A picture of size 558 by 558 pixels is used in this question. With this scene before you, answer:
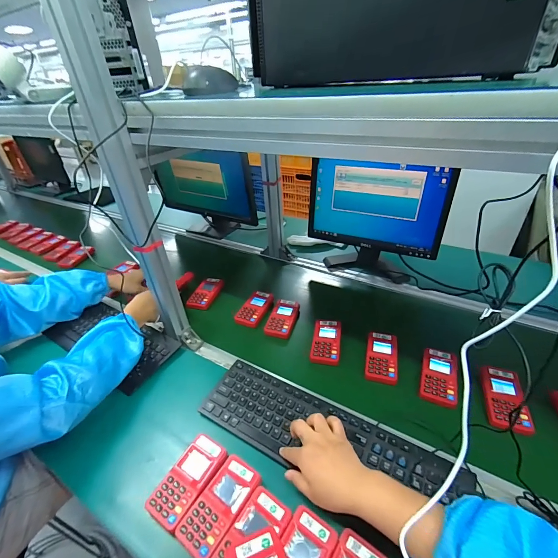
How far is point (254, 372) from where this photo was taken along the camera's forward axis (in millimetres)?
597

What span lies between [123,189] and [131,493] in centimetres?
48.3

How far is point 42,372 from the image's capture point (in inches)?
19.34

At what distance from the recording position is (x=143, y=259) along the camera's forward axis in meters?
0.570

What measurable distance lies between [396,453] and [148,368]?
491 millimetres

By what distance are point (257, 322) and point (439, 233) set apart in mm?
518

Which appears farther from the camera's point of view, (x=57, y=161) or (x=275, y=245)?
(x=57, y=161)

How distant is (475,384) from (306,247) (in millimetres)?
643

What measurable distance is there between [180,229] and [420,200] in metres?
0.880

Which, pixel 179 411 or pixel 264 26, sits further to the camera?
pixel 179 411

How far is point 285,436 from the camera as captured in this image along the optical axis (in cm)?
49.2

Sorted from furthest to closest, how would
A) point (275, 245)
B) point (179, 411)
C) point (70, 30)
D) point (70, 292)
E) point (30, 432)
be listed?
1. point (275, 245)
2. point (70, 292)
3. point (179, 411)
4. point (30, 432)
5. point (70, 30)

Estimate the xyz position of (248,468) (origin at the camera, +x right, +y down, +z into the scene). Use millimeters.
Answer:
(-46, 287, 449)

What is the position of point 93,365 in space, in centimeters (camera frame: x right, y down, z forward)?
(-32.1, 15.1, 51.6)

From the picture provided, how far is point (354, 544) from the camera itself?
0.370 metres

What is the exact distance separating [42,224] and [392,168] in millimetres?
2300

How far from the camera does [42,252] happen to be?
1089 mm

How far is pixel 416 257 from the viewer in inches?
31.82

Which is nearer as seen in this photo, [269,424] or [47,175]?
[269,424]

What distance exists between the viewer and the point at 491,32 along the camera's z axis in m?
0.321

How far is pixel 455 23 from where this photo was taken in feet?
1.154

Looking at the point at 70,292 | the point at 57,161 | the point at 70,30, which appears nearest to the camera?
the point at 70,30

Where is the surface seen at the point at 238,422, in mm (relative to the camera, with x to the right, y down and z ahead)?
(-72, 251, 520)
